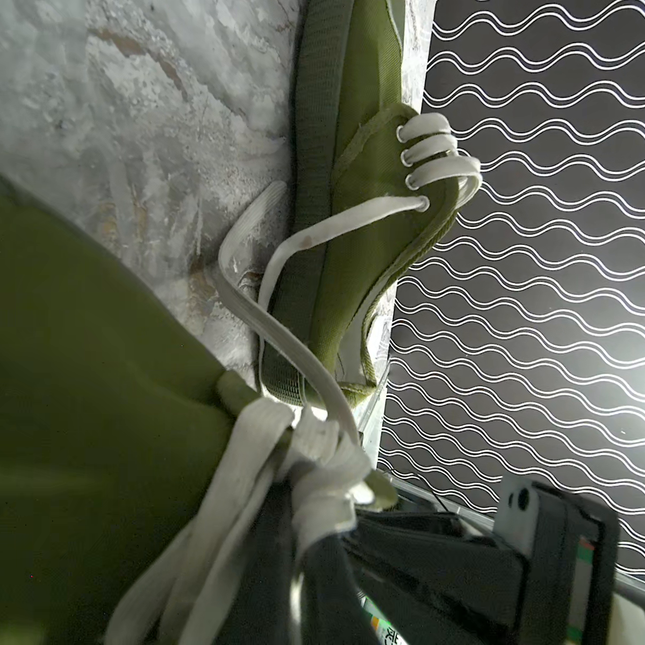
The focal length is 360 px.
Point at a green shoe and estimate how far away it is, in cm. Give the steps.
Pixel: (389, 178)
Edge pixels: (296, 189), (454, 215)
Size in the image = √((454 − 296)² + (215 − 189)²) = 160 px
Physical size ≈ 8.7 cm
Depth = focal length × physical size ÷ size in the image = 360 × 8.7 ÷ 160 = 19.6 cm
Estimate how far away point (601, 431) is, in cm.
61.3
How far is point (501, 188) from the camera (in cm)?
56.2
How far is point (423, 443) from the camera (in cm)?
77.8
